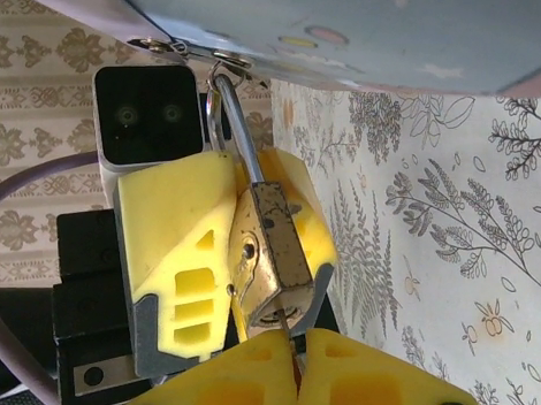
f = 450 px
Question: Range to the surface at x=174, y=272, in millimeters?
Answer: 109 millimeters

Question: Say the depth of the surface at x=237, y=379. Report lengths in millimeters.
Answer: 72 millimeters

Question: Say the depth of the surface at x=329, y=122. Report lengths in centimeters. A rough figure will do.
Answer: 32 centimeters

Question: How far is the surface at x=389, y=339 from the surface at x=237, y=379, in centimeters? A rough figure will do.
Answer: 18 centimeters

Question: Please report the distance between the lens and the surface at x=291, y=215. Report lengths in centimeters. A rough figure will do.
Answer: 11 centimeters

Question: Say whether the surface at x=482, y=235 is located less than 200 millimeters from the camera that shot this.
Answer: yes

